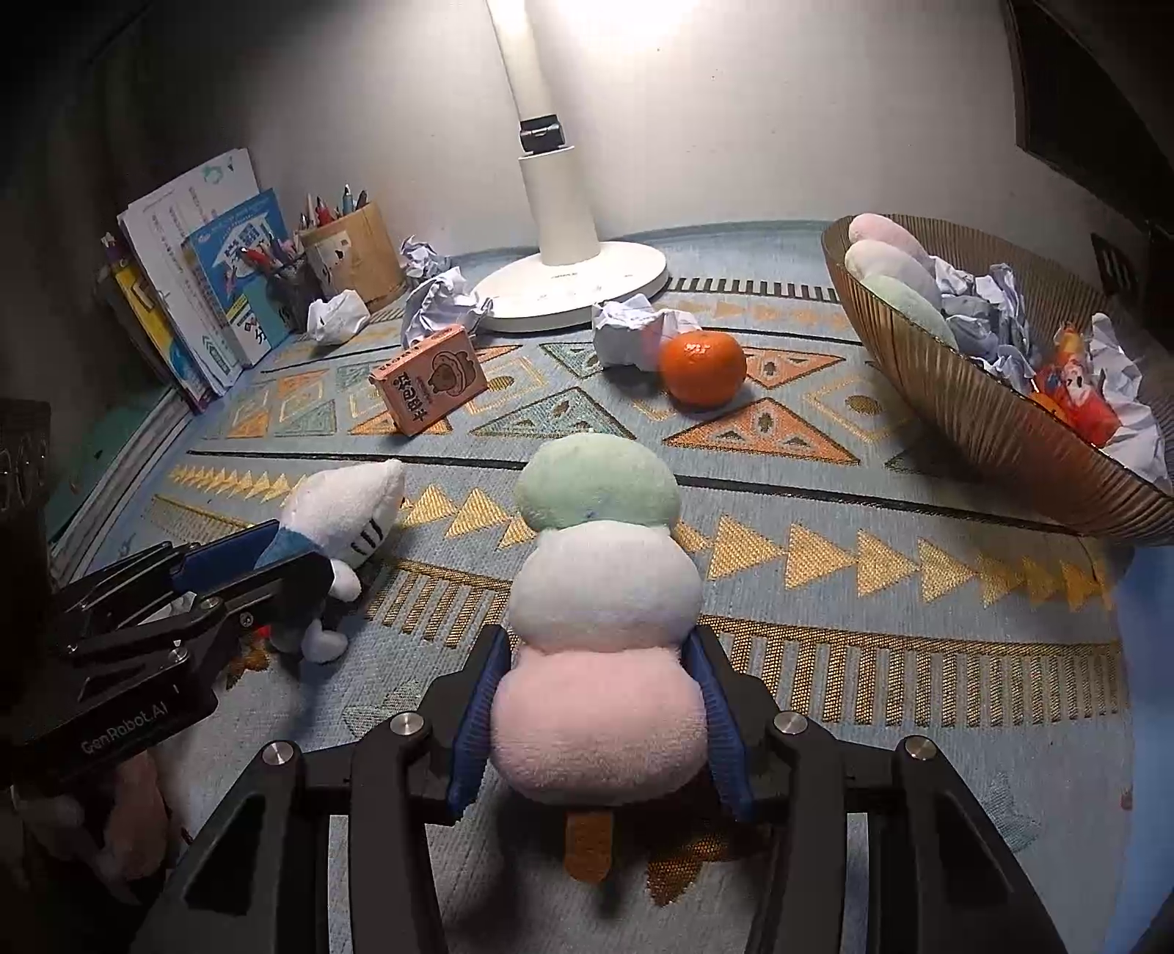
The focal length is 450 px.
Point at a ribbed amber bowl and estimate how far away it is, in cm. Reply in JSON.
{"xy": [954, 397], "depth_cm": 10.8}
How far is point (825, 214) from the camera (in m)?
0.289
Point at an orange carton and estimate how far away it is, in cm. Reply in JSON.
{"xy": [430, 379], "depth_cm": 22.8}
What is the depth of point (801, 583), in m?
0.142
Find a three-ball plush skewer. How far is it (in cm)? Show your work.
Pixel: (602, 588)
Opposite edges: (509, 622), (696, 618)
Span in pixels = sqrt((696 - 509)^2 + (622 - 618)^2) = 187 px
True span ≈ 4.9 cm
Distance from the camera = focal length * true span / span in pixels = 450 * 4.9 / 187 = 11.8 cm
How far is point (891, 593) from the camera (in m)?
0.131
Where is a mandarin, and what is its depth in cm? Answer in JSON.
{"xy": [701, 368], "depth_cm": 18.8}
